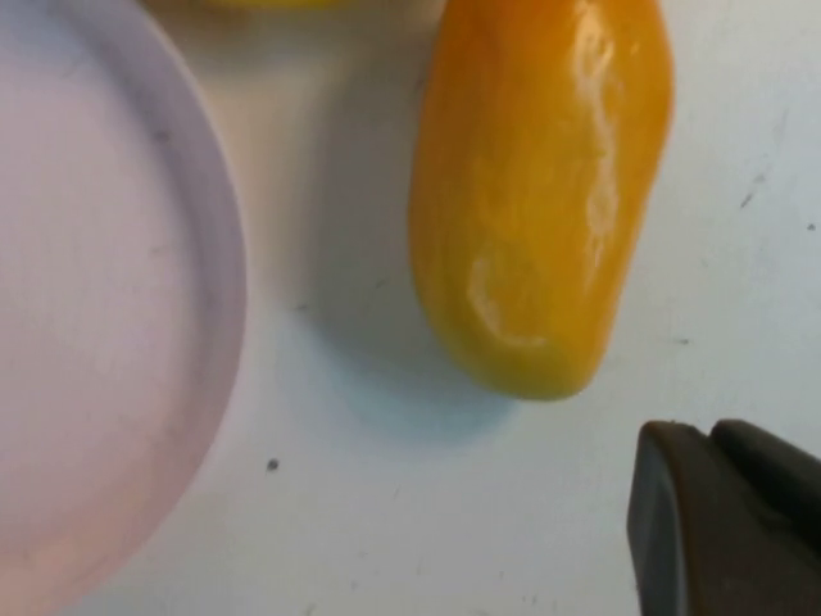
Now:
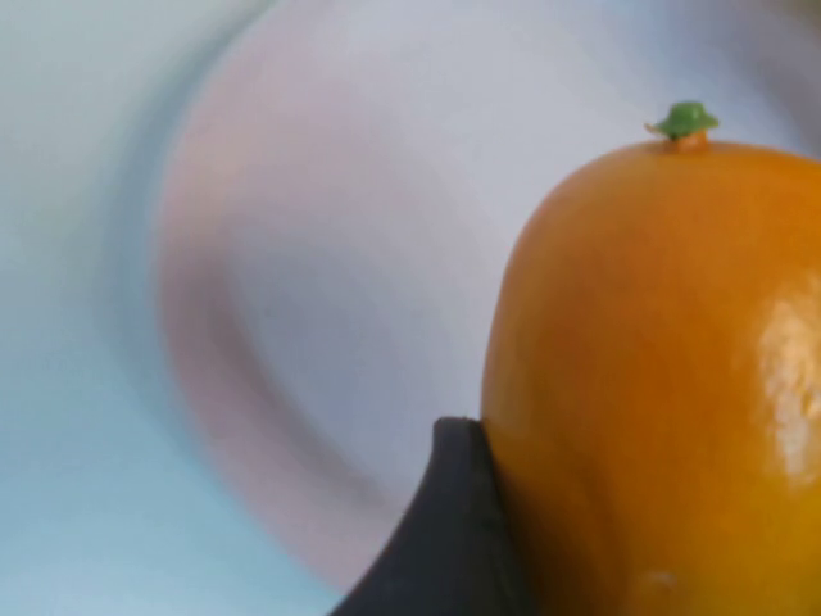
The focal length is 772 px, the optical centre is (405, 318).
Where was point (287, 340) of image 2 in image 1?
out of view
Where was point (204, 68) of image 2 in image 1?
out of view
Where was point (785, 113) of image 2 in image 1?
[57, 53]
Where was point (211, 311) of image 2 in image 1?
out of view
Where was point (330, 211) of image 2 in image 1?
out of view
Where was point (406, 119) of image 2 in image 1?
out of view
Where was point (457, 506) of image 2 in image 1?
on the gripper
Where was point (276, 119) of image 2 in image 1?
out of view
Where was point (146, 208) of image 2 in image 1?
out of view
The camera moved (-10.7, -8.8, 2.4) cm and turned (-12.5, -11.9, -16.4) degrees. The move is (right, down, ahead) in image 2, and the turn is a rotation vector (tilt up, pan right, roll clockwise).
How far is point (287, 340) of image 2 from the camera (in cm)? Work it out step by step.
Same point in image 1: out of view, so can't triangulate
Depth: about 21.9 cm
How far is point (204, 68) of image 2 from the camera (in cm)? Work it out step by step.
Same point in image 1: out of view, so can't triangulate
Depth: about 20.1 cm
